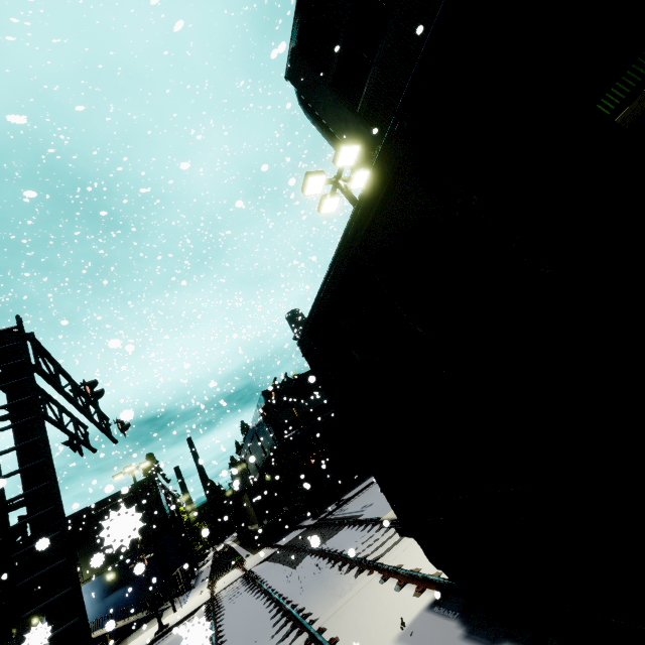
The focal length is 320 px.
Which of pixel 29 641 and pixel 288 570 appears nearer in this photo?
pixel 29 641

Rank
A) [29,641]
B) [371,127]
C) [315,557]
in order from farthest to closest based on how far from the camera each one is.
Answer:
[315,557]
[371,127]
[29,641]

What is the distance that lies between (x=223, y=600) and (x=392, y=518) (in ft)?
53.6

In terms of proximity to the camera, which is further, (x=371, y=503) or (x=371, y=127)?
(x=371, y=503)

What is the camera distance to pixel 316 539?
5.00 m

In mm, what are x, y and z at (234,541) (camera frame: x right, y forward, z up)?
(-15817, 57844, -39316)

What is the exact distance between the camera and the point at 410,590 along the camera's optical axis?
20.5ft

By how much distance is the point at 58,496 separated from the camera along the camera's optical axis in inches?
245

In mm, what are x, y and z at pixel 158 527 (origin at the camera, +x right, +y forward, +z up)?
(-15583, 30688, -19515)

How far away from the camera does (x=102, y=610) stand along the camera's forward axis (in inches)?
1070

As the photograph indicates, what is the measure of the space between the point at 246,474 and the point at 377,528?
5683 cm

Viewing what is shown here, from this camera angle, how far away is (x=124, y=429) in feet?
46.4

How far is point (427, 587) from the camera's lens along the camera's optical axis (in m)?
5.89

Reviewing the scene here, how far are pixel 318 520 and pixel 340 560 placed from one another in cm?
1253

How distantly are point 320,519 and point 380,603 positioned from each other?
1745cm

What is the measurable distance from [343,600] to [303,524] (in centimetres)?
1875

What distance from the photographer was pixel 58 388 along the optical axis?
8.66m

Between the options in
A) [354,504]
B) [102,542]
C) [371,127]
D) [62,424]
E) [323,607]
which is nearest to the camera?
[323,607]

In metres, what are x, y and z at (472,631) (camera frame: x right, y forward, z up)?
(2.00, 4.32, -4.14)

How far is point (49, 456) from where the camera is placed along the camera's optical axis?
645 centimetres

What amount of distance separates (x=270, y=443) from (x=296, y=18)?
32925mm

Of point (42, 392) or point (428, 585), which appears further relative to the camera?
point (42, 392)

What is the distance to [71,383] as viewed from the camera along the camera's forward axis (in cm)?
1005
